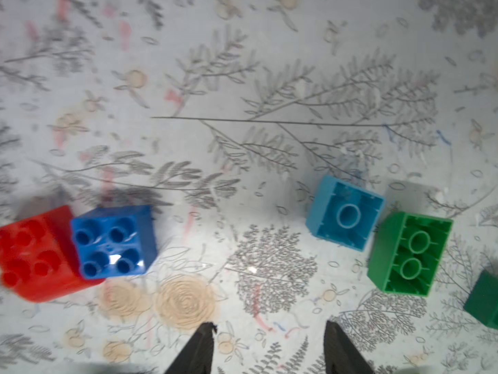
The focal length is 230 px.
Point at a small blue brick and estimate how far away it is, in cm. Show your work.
Location: (345, 209)
Edges: (333, 241), (355, 186)
Apparent size = sqrt((355 - 333)^2 + (241 - 186)^2) = 59 px
True size ≈ 3.1 cm
Distance = focal length * true size / apparent size = 230 * 3.1 / 59 = 12.1 cm
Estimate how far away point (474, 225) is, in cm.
16.2
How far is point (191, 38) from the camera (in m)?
0.12
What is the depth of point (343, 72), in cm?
13.0
